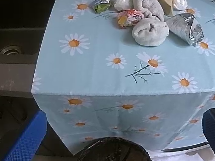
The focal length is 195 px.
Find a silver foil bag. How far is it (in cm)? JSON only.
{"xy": [186, 29], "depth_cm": 41.2}
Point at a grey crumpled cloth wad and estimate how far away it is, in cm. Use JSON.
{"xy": [150, 32], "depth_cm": 39.0}
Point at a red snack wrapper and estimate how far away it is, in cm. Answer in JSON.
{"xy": [130, 18], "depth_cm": 42.4}
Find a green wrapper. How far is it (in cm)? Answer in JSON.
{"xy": [101, 5], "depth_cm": 47.7}
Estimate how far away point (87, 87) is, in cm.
34.8
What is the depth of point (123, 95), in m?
0.35
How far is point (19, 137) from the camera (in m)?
0.08
